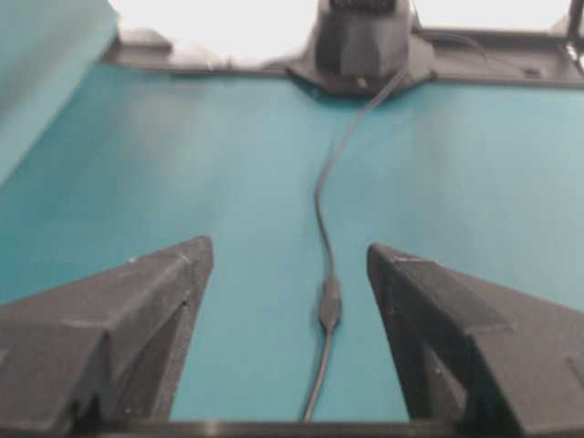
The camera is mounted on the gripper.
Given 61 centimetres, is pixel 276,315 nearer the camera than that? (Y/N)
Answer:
Y.
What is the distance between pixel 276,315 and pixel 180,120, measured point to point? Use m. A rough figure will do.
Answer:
Approximately 0.26 metres.
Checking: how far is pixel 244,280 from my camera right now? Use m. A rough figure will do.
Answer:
0.45 metres.
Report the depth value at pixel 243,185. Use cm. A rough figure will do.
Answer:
I'd say 52 centimetres.
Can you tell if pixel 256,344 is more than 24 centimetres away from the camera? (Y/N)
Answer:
Y.
